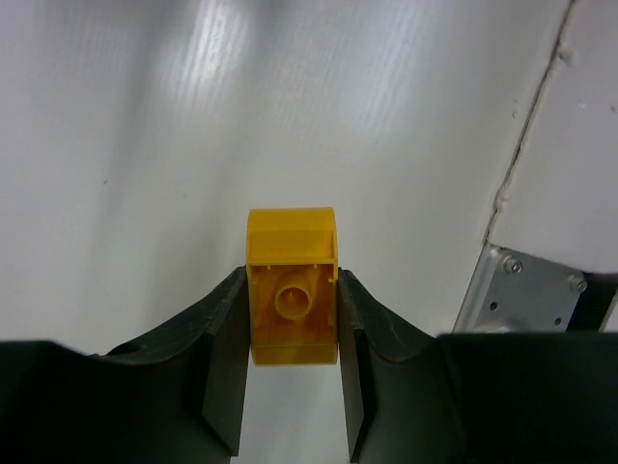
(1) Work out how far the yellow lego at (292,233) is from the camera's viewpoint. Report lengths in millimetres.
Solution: 133 mm
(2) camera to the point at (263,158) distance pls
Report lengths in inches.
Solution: 8.3 in
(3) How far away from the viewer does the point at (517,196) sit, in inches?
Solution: 9.8 in
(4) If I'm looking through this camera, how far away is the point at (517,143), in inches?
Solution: 9.7 in
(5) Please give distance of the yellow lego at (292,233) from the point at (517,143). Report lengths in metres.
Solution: 0.190 m
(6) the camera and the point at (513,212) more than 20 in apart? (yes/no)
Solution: no
